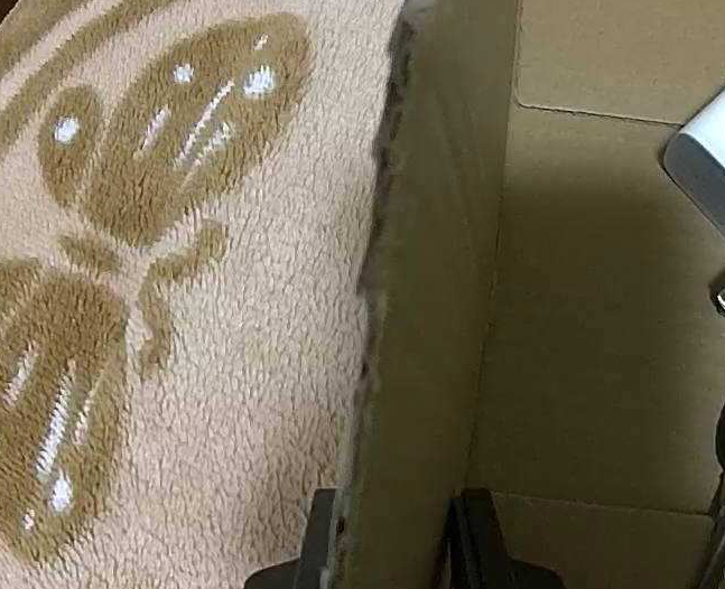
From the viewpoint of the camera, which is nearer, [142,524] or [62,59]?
[142,524]

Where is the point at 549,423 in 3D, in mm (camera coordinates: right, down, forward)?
(42, 29, 151)

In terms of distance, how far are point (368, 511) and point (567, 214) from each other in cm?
11.8

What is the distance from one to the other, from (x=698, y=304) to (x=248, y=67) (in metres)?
0.16

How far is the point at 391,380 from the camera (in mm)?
70

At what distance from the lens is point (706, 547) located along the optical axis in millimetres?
137

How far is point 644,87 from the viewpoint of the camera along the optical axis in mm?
170

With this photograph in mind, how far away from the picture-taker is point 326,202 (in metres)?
0.20

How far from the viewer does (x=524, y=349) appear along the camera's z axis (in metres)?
0.16

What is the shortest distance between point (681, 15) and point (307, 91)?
11.7 centimetres

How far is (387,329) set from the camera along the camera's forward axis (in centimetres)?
6.7

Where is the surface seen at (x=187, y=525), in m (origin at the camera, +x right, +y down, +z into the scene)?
(-0.048, 0.062, 0.178)

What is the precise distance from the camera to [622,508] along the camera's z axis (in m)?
0.14

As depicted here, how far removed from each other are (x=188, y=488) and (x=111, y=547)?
32mm

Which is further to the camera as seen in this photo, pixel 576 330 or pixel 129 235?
pixel 129 235

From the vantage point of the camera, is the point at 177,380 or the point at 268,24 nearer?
the point at 177,380

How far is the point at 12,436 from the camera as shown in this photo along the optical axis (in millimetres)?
207
